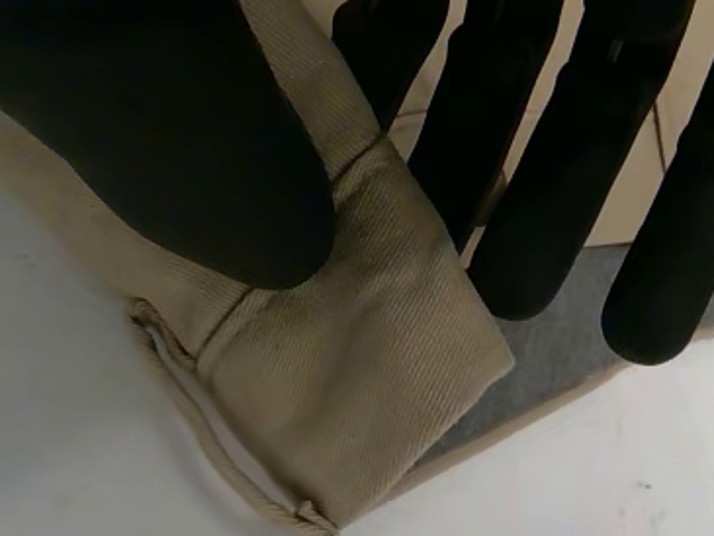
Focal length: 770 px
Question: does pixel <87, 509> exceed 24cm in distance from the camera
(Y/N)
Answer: N.

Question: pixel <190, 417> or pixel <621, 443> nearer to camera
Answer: Pixel <190, 417>.

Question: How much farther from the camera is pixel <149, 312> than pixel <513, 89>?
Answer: Approximately 2.1cm.

